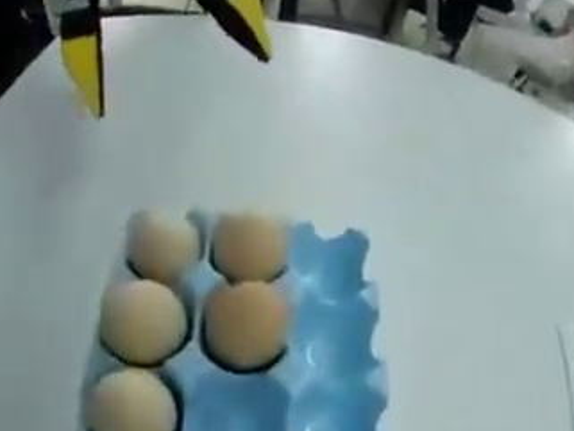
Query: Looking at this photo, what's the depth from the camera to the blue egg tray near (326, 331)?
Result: approx. 0.192 m
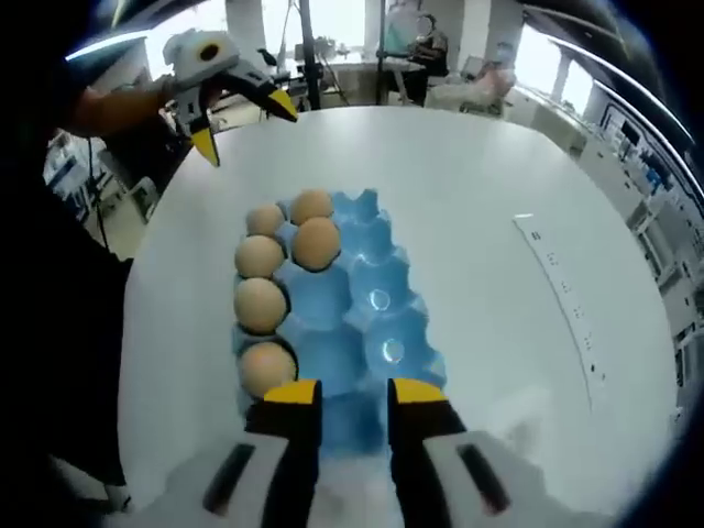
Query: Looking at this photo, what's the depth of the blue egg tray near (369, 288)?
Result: approx. 0.180 m
